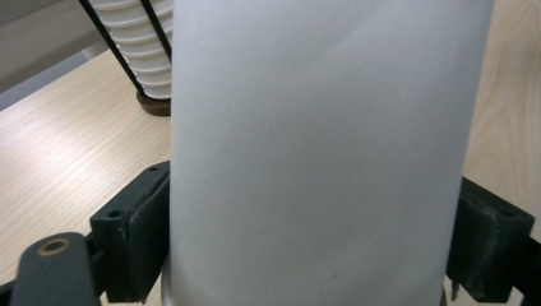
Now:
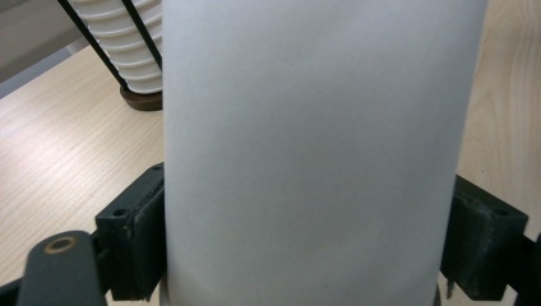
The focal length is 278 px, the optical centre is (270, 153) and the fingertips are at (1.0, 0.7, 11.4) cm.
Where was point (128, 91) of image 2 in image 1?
[144, 96]
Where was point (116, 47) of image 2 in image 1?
[136, 54]
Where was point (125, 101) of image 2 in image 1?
[141, 106]
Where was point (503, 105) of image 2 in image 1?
[518, 122]
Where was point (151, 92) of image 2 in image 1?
[167, 97]
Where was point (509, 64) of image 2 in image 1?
[525, 81]
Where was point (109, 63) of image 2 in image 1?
[127, 68]
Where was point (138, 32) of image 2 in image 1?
[158, 40]
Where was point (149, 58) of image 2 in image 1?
[168, 64]
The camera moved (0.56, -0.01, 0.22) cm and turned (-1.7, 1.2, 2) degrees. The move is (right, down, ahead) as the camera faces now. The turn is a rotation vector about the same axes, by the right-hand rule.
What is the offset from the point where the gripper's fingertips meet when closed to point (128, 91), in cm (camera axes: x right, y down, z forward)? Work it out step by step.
In image 1: (144, 96)
Lens distortion: small
Without the rotation = (144, 96) rotated by (1.7, -1.2, -2) degrees = (134, 91)
Parallax in x = 134 − 128 = 6 px, too small to triangulate
Depth ≈ 28.4 cm
Right of the camera ≈ -14.7 cm
Down from the camera ≈ -6.4 cm
Offset = (right, down, depth) − fingertips = (-14.7, -6.4, 28.4) − (1.0, 0.7, 11.4) = (-15.7, -7.1, 17.0) cm
Would closing now pinch that exact spot? no
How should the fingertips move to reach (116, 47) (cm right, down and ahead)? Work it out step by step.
In image 1: (136, 54)
Lens distortion: small
Without the rotation = (136, 54) rotated by (1.7, -1.2, -2) degrees = (124, 48)
Parallax in x = 124 − 116 = 8 px, too small to triangulate
Depth ≈ 23.8 cm
Right of the camera ≈ -13.3 cm
Down from the camera ≈ -9.2 cm
Offset = (right, down, depth) − fingertips = (-13.3, -9.2, 23.8) − (1.0, 0.7, 11.4) = (-14.3, -9.9, 12.4) cm
Would closing now pinch that exact spot? no
